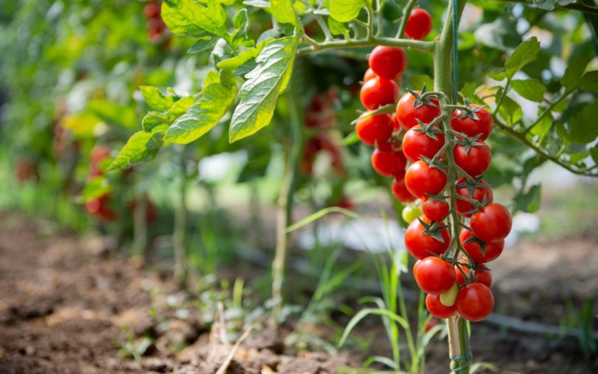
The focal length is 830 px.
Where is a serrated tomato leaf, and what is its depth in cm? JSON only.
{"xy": [263, 88], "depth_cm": 55.5}
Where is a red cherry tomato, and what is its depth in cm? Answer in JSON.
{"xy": [414, 112], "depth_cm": 56.1}
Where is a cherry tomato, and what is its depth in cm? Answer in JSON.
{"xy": [477, 249], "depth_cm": 55.0}
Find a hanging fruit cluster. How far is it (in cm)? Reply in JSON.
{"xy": [432, 184], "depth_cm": 53.5}
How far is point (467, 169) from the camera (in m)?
0.539
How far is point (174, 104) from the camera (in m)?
0.611
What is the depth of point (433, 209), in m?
0.548
